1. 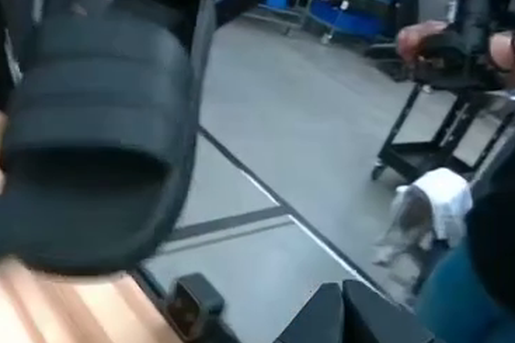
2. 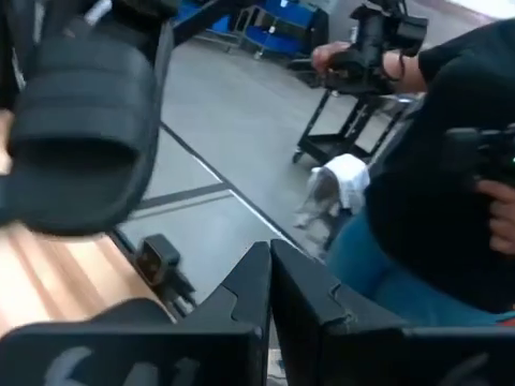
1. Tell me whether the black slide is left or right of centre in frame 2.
left
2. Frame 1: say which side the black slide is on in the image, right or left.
left
